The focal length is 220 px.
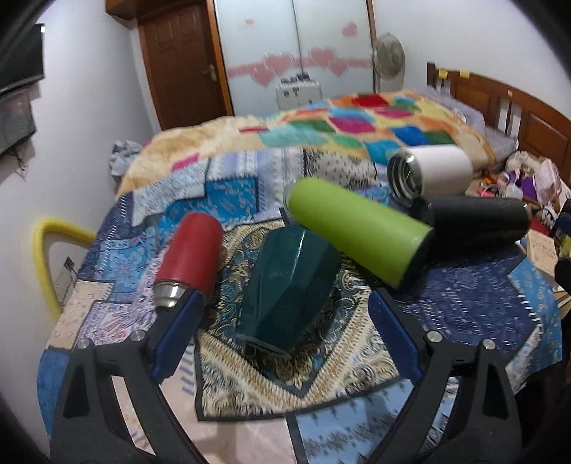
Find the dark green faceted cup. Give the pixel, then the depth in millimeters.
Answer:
(286, 286), 143 millimeters

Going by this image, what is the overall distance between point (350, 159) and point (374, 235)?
1.324 feet

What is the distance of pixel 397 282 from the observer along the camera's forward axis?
6.38 inches

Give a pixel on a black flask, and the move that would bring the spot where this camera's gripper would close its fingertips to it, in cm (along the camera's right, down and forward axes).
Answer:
(475, 221), offset (20.2, -4.4, 4.0)

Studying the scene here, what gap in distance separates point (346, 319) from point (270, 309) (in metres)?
0.08

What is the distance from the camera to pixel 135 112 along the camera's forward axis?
5.499 feet

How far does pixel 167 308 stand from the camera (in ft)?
0.51

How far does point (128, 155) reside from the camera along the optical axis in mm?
1284

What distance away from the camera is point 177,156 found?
0.59m

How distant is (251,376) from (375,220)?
0.17 meters

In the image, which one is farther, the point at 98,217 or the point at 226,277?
the point at 98,217

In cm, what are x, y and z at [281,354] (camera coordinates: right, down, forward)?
(-0.4, 10.0, 15.6)

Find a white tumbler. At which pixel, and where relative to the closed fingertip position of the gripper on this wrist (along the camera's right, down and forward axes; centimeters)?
(435, 173), offset (19.6, -10.9, 10.2)

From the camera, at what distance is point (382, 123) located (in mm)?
717

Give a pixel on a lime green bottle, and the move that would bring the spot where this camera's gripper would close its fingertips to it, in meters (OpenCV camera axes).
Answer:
(357, 228), offset (0.064, -0.036, 0.062)

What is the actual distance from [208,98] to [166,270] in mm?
2623

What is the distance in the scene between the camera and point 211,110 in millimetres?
2219

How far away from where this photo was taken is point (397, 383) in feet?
0.40

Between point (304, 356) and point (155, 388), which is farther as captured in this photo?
point (304, 356)

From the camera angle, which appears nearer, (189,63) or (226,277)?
(226,277)

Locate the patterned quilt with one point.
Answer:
[482,307]

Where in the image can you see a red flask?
(193, 253)

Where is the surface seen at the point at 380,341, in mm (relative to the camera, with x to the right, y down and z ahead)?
(77, 92, 152)
